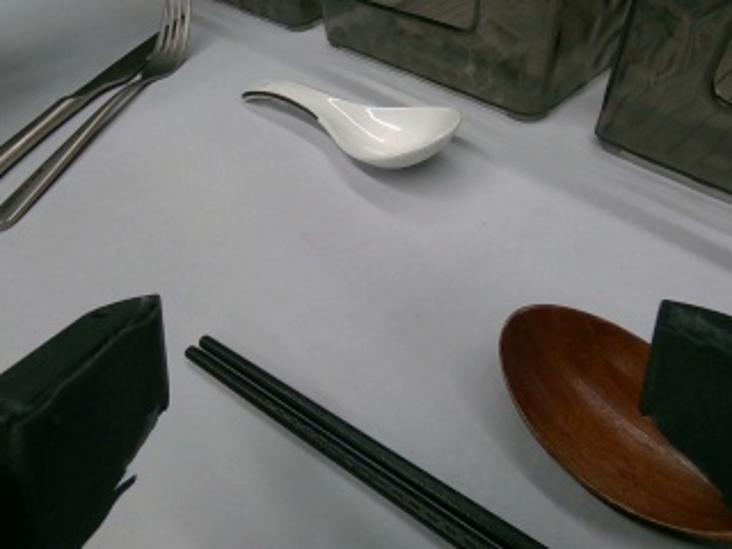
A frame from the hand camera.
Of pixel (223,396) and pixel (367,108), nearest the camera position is pixel (223,396).
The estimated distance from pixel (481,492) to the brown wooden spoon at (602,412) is 3.6 centimetres.
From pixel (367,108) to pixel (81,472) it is 19.2 centimetres.
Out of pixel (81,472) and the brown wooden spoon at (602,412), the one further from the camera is the brown wooden spoon at (602,412).
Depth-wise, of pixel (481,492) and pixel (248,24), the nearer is pixel (481,492).
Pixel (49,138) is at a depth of 26.2 centimetres.
